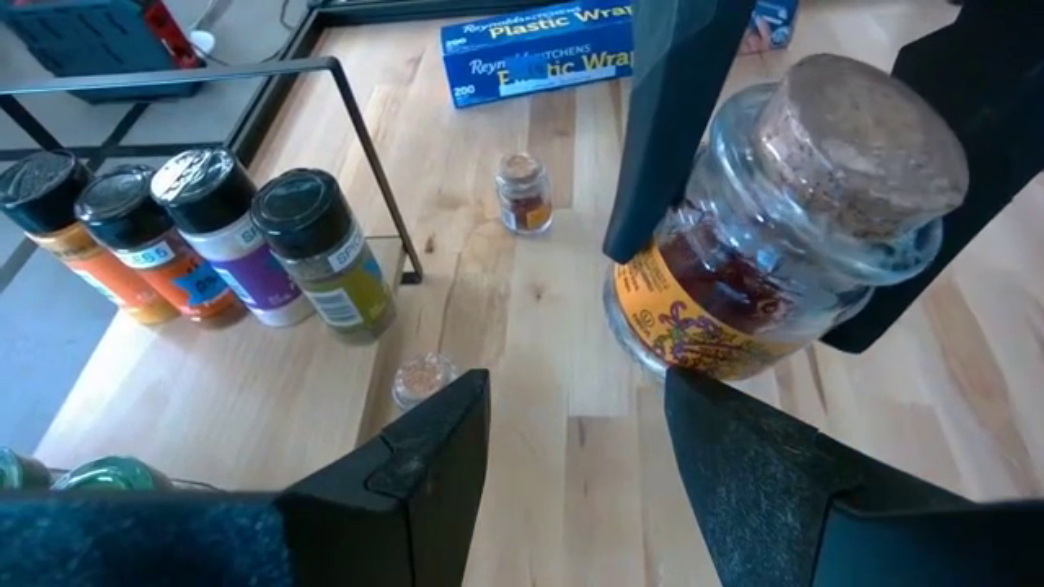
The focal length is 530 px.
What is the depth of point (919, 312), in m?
0.346
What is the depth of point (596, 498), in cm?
30.1
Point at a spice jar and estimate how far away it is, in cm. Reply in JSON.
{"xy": [827, 178], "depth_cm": 6.9}
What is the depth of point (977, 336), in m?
0.332
